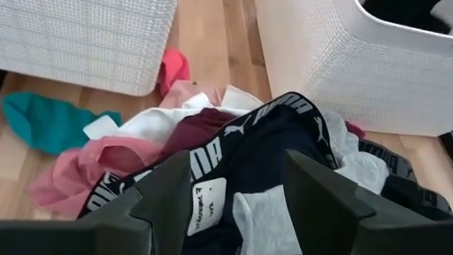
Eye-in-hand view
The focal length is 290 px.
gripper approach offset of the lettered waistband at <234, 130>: 0.136m
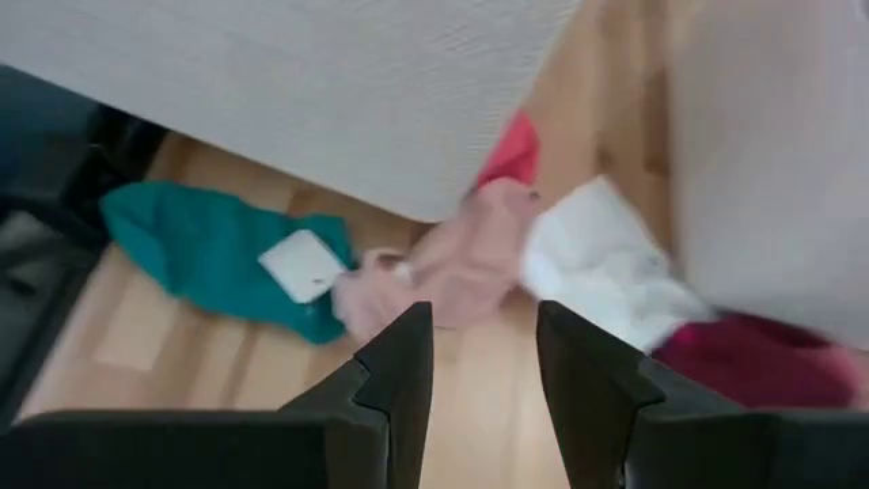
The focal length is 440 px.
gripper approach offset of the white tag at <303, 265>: 0.155m
